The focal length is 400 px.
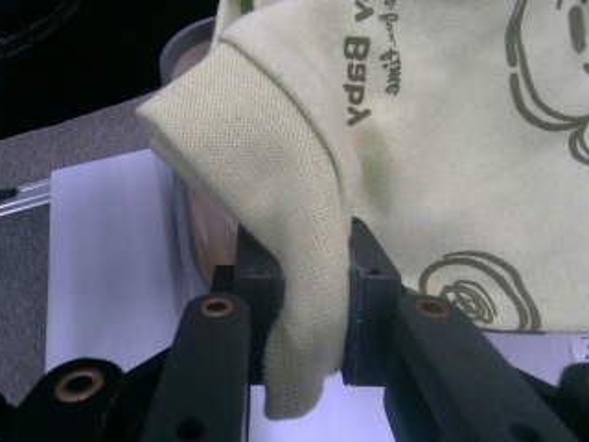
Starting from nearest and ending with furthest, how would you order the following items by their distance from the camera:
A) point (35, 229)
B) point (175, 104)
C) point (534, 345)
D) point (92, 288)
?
1. point (175, 104)
2. point (534, 345)
3. point (92, 288)
4. point (35, 229)

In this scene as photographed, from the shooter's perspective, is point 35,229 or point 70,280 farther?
point 35,229

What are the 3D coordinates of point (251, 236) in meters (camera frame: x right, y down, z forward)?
(-0.010, 0.004, 0.093)

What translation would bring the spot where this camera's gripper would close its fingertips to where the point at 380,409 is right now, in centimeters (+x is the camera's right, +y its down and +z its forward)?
(4.4, 8.9, 9.3)

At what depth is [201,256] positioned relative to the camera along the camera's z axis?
0.813ft

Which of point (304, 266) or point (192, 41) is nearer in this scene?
point (304, 266)

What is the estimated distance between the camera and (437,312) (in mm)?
76

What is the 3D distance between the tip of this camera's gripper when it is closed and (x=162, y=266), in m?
0.161

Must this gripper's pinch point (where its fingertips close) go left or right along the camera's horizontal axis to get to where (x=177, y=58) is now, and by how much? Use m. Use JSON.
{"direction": "left", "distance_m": 0.071}

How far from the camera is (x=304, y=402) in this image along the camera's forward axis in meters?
0.085

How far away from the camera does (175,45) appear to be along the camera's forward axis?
0.780 feet

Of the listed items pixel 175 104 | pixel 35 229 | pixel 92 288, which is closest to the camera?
pixel 175 104

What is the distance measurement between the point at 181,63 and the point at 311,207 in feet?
0.651

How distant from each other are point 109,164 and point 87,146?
3.476 ft

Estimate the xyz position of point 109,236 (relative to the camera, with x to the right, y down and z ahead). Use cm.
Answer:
(-12.5, 1.1, 26.1)

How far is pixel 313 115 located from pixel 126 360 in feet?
0.647

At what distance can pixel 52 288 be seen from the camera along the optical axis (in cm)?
24.3

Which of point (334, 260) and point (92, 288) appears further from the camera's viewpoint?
point (92, 288)

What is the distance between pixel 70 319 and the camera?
23.2cm

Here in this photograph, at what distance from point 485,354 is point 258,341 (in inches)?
1.63

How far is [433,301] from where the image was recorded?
0.254ft

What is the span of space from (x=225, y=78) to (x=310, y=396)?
68 millimetres

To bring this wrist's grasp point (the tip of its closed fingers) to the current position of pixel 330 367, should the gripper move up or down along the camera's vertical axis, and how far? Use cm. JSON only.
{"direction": "down", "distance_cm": 2.4}

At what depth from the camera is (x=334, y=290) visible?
8.0cm

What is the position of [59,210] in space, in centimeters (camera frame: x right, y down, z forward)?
(-16.8, -0.7, 27.3)

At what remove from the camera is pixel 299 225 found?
81 mm

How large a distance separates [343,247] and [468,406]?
0.123 feet
